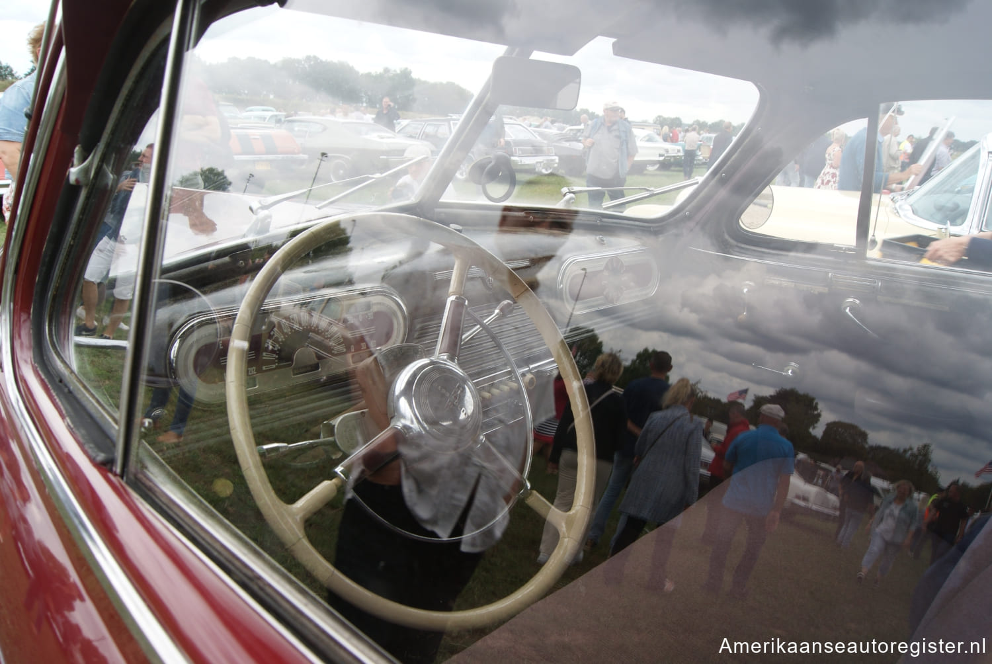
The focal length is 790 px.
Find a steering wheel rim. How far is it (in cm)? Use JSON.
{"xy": [327, 489], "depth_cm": 87.7}
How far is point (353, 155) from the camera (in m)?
1.096
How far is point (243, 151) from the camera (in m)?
1.028
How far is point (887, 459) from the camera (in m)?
0.908
